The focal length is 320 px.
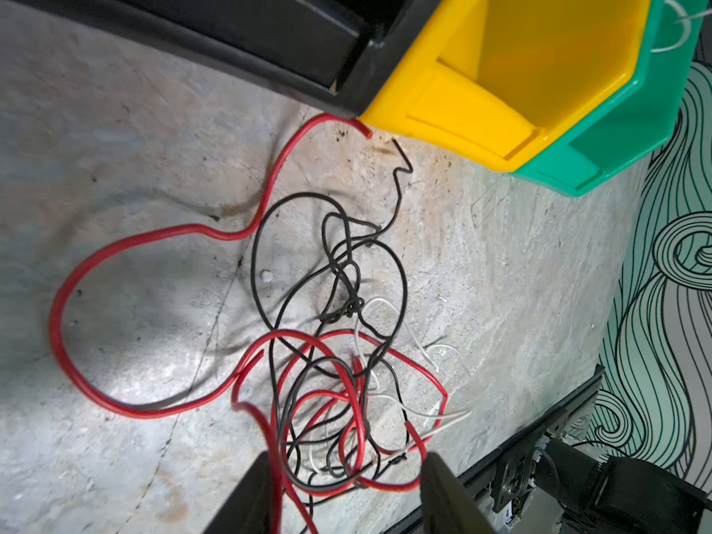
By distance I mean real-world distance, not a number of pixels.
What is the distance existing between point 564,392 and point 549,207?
309 mm

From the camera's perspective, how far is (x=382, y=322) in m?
0.197

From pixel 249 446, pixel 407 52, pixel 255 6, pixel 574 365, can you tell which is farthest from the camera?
pixel 574 365

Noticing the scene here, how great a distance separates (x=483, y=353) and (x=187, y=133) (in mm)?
274

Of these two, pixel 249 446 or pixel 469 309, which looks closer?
pixel 249 446

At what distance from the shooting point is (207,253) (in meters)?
0.125

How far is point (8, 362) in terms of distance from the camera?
93 millimetres

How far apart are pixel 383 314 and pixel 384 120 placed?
0.348 feet

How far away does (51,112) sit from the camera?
0.091 m

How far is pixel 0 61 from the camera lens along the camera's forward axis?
84mm

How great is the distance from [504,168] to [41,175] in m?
0.203

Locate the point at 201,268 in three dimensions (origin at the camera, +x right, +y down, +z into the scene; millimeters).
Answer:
(-60, 1, 124)

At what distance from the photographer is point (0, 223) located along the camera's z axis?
0.088 metres

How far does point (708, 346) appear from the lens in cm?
52.7

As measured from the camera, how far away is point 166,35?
0.080 meters

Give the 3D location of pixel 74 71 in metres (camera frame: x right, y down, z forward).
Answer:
(-0.081, -0.052, 0.093)

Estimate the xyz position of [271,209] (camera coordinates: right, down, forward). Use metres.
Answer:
(-0.034, -0.021, 0.128)

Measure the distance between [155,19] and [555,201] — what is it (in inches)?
13.80

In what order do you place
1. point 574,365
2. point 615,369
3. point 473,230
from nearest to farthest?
point 473,230 → point 574,365 → point 615,369

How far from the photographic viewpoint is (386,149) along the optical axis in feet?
0.571

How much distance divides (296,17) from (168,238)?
0.079 metres

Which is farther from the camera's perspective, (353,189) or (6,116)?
(353,189)

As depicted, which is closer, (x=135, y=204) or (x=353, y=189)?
(x=135, y=204)
